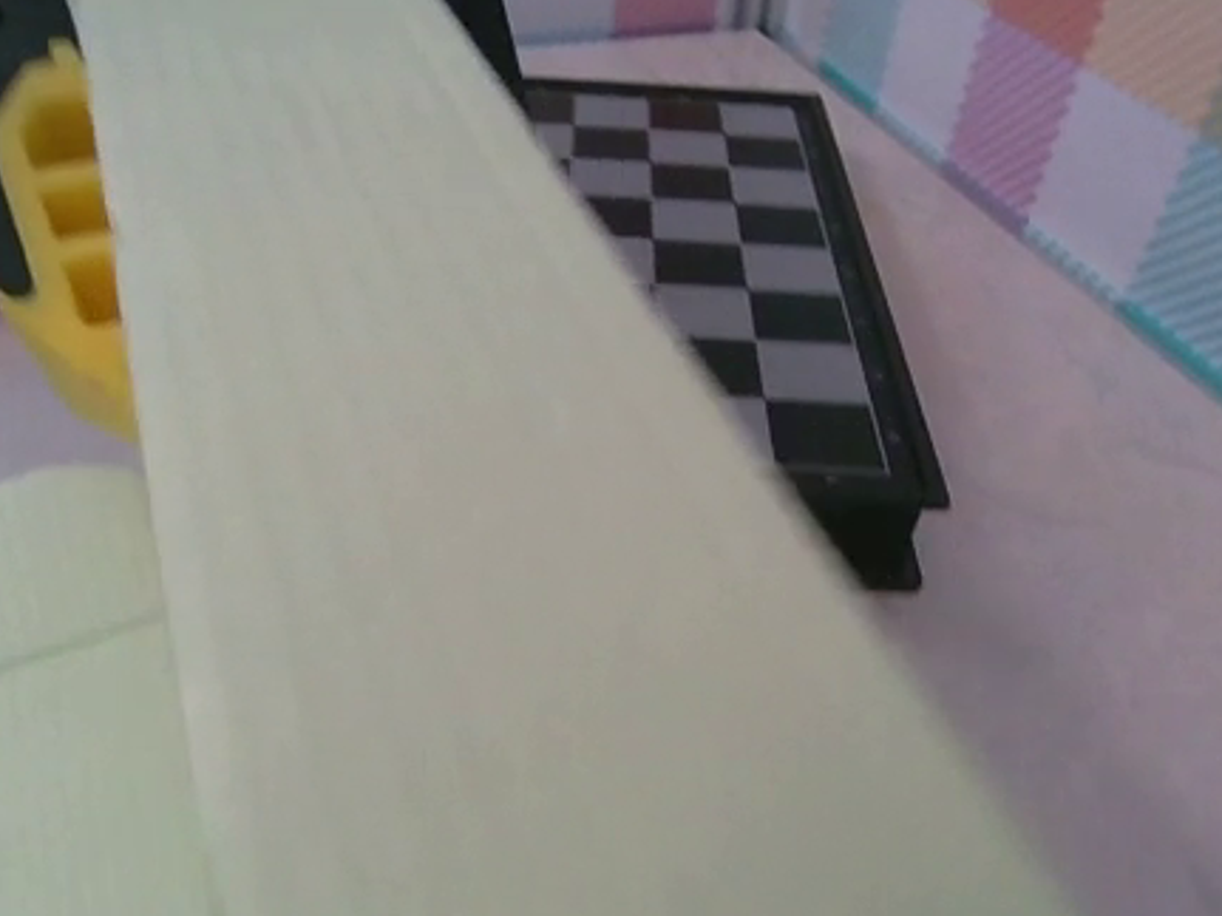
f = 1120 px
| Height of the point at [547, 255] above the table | 0.239m |
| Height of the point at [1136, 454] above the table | 0.000m |
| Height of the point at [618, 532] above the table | 0.236m |
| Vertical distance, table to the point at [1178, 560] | 0.000m |
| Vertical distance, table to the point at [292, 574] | 0.235m |
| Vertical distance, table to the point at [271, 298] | 0.238m |
